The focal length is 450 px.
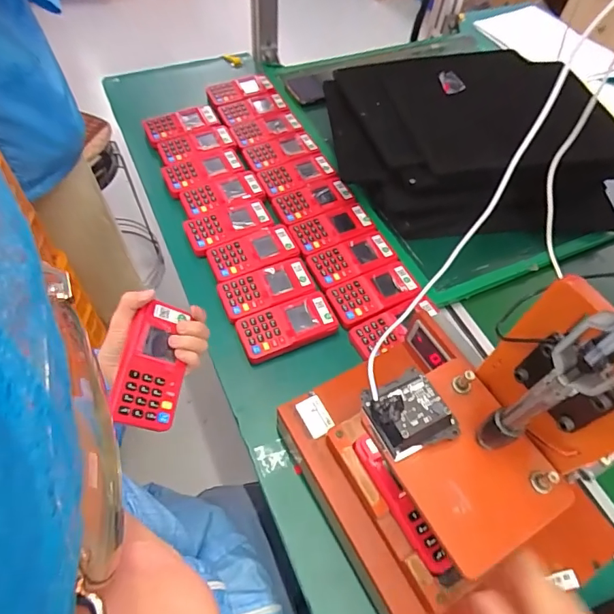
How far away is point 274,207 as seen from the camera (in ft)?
2.213

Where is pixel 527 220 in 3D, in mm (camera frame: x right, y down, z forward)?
(326, -128, 662)

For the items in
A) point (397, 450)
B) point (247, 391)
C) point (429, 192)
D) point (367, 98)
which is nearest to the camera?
point (397, 450)

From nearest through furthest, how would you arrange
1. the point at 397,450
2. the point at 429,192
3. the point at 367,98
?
the point at 397,450
the point at 429,192
the point at 367,98

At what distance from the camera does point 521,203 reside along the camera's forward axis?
2.128ft

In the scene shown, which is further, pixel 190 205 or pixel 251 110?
pixel 251 110

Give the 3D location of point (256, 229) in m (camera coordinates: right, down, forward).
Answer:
(-0.072, -0.112, 0.643)

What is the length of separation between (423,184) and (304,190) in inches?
7.08

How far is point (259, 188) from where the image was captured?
686mm

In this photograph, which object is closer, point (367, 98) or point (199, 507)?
point (199, 507)

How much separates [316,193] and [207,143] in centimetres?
19.7

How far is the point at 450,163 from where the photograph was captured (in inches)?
23.93

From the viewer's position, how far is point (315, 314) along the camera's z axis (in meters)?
0.575

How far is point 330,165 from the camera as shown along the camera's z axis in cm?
72.3

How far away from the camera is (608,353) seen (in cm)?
22.3

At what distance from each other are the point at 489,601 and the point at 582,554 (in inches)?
6.37

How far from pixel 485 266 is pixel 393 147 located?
21.3 centimetres

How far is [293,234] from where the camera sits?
652mm

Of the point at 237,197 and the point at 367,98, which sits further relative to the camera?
the point at 367,98

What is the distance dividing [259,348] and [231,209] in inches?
9.10

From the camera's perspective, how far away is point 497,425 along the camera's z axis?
320 mm

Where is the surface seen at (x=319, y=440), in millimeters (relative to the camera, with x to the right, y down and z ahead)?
(13, 133, 446)

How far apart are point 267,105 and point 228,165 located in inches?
6.85
